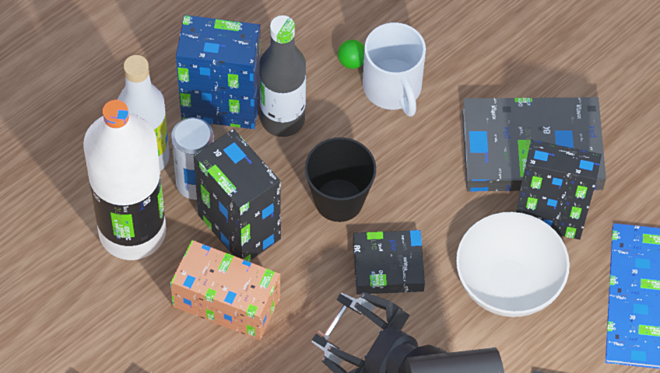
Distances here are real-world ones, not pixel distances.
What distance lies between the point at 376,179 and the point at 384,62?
0.18 meters

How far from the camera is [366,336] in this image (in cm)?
271.4

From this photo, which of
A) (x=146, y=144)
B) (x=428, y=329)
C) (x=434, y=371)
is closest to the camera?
(x=434, y=371)

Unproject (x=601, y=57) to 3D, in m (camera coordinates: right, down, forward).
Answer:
(0.371, -0.176, 2.915)

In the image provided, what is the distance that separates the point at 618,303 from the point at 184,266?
55.8 centimetres

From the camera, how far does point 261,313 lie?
264.6cm

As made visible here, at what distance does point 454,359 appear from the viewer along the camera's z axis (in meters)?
2.38

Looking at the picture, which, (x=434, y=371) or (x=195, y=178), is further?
(x=195, y=178)

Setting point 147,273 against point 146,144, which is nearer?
point 146,144

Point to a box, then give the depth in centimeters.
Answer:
(219, 71), 272.9 centimeters

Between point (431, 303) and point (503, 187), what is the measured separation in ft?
0.63

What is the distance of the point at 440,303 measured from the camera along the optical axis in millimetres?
2737

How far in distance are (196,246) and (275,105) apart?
0.738 ft

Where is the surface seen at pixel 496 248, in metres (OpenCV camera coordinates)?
(0.217, 0.080, 2.765)

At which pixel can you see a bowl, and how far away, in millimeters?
(512, 264), 2761 millimeters

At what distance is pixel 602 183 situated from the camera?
2803 millimetres

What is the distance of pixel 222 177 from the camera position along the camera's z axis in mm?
2632

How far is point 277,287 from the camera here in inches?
105.83

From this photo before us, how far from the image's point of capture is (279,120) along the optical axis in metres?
2.81
